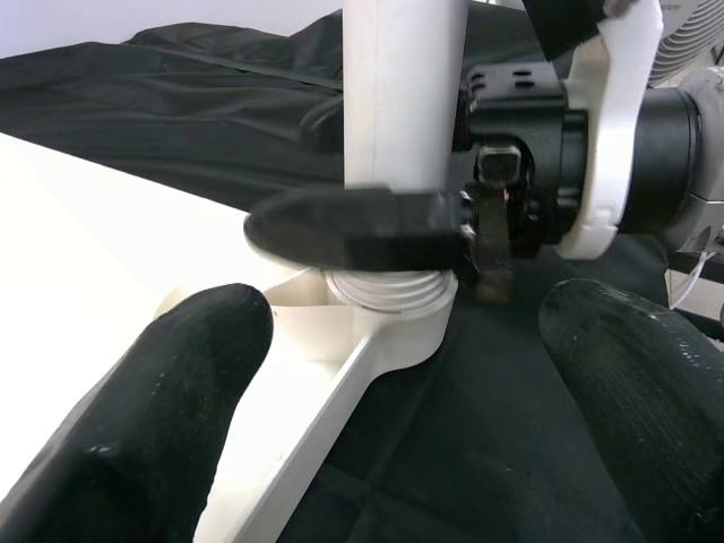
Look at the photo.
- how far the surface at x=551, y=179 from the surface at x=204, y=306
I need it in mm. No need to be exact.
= 98
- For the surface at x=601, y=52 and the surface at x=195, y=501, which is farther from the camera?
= surface at x=601, y=52
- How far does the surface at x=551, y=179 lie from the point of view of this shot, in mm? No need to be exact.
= 128
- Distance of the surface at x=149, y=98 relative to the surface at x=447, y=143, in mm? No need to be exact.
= 425
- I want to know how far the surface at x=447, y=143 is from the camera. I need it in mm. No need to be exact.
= 137
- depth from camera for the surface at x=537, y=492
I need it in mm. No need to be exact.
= 178
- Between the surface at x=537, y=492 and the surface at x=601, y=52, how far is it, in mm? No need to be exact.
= 155
